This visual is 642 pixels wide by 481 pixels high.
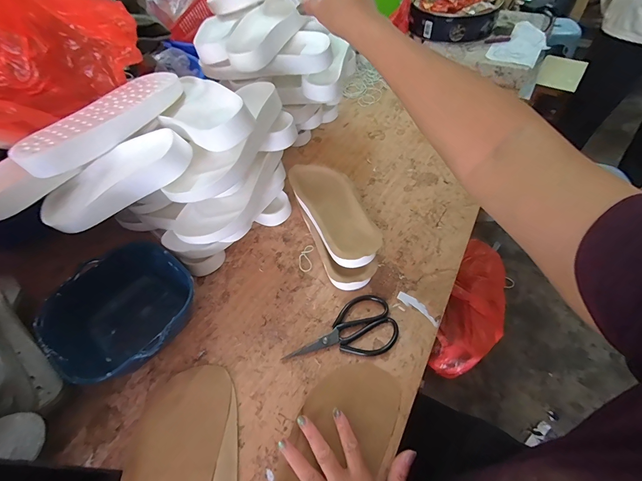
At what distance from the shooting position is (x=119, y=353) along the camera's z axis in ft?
1.512

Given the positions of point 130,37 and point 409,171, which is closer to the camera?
point 130,37

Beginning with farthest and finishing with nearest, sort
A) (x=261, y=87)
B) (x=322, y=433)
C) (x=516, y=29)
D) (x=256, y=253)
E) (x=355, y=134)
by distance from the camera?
(x=516, y=29), (x=355, y=134), (x=256, y=253), (x=261, y=87), (x=322, y=433)

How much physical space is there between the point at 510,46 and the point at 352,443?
1.068 meters

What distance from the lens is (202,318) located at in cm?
49.8

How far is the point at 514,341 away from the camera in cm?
109.1

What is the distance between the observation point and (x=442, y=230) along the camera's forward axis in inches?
22.38

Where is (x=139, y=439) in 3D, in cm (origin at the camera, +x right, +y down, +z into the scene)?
(-23.0, 25.2, 39.8)

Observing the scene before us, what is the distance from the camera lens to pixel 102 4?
0.404 meters

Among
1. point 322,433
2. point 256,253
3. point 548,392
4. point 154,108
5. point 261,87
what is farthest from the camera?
point 548,392

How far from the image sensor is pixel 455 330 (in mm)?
968

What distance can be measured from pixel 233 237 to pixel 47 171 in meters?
0.241

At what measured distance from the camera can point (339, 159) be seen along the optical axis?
2.363ft

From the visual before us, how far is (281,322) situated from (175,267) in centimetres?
19.1

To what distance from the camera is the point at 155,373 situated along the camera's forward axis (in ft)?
1.489

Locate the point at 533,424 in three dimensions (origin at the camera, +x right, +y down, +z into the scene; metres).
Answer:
(0.683, 0.591, 0.982)

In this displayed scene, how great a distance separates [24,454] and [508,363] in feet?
4.045

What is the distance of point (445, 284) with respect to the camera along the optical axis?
507 mm

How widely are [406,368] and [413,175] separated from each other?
40.2 centimetres

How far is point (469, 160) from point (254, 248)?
39.0 cm

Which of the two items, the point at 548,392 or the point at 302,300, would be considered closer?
the point at 302,300

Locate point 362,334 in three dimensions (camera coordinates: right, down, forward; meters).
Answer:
(0.062, 0.141, 0.463)
